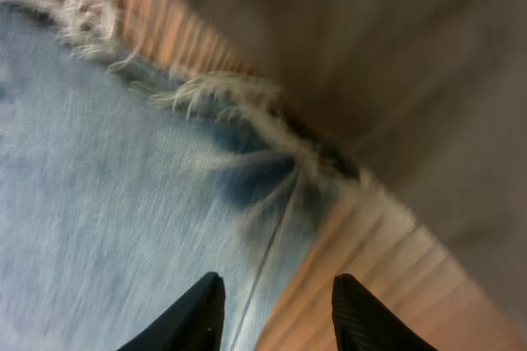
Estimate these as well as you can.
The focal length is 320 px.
Measured from the fingertips, the jeans at <136, 195> is 66 millimeters away.
